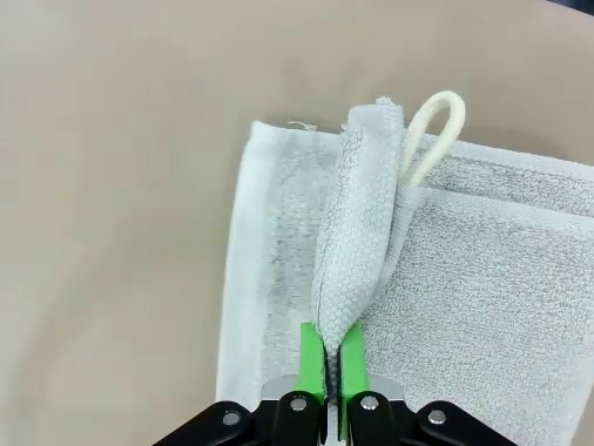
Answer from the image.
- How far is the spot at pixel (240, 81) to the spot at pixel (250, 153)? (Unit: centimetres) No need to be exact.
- around 4 centimetres
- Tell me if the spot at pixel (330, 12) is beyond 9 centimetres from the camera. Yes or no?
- yes
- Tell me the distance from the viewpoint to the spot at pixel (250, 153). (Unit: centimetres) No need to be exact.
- around 19 centimetres
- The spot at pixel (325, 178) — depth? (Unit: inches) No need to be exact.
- around 7 inches
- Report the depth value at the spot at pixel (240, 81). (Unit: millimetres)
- around 193 millimetres
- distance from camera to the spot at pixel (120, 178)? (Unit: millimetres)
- around 206 millimetres
